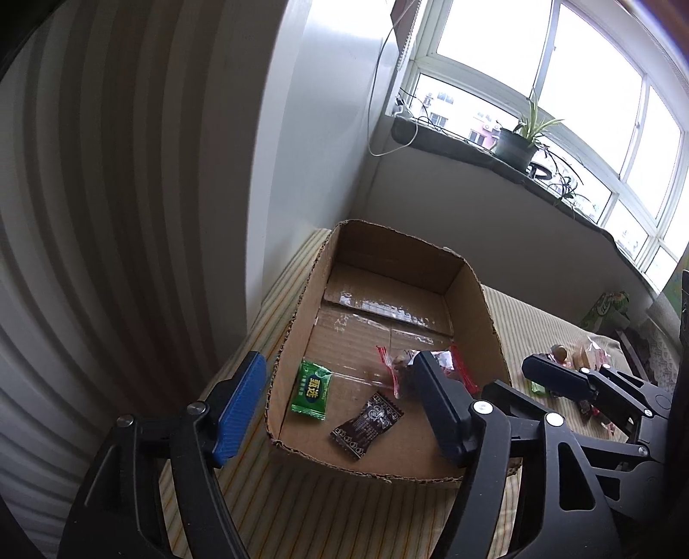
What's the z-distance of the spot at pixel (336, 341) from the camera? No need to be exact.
about 9 inches
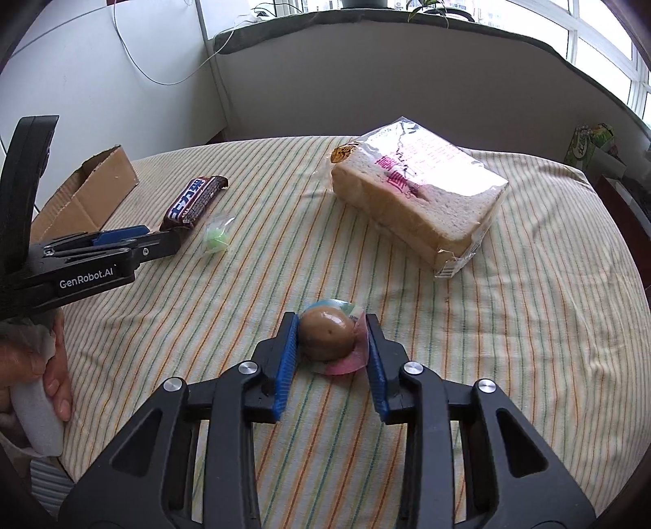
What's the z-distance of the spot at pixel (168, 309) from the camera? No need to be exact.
about 5 inches
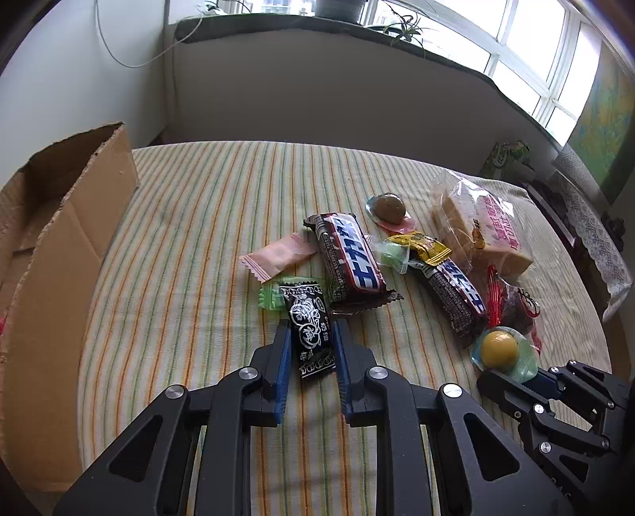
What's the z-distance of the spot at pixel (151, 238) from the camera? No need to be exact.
about 6 inches
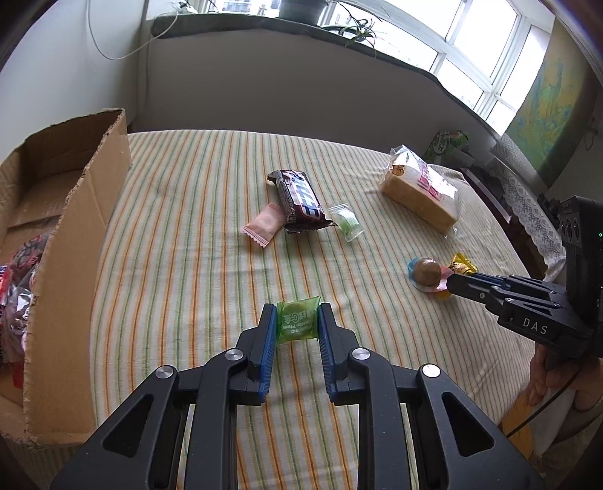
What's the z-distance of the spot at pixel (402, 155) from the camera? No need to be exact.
about 10 inches
